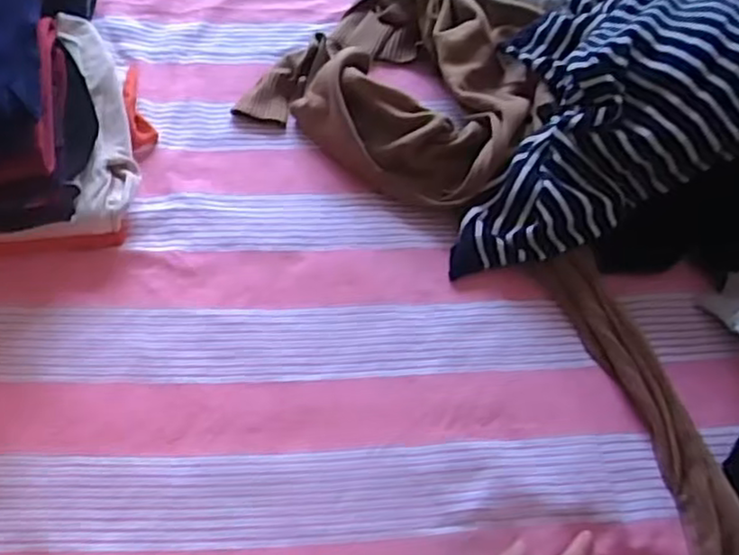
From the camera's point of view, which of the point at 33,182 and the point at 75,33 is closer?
the point at 33,182

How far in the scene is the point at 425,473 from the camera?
694 mm

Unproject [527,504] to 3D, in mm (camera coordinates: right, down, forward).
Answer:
(145, 211, 685)

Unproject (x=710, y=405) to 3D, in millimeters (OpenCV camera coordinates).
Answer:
(367, 140, 827)

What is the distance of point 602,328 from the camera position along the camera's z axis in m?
0.793

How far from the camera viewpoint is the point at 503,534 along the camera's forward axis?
68.2cm

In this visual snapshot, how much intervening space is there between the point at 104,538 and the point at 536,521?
0.398 m

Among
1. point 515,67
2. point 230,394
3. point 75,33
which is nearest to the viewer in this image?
point 230,394

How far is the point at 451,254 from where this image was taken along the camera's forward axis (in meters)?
0.824

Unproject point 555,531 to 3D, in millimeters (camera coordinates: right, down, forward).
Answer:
(169, 235, 682)

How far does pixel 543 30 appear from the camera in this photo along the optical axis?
3.108ft

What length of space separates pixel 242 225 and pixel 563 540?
0.461 m

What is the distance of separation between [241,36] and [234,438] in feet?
1.856

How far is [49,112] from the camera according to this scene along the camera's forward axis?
2.255 feet

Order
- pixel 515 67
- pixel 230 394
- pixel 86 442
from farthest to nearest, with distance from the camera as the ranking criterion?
pixel 515 67 > pixel 230 394 > pixel 86 442

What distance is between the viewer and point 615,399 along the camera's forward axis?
778mm

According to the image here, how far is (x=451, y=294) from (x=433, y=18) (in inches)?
15.45

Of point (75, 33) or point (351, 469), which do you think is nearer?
point (351, 469)

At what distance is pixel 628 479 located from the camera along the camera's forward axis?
2.369 feet

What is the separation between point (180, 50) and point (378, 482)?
625 mm

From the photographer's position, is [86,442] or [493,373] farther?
[493,373]

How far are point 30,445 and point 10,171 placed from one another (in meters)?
0.263

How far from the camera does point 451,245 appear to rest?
82.3 centimetres
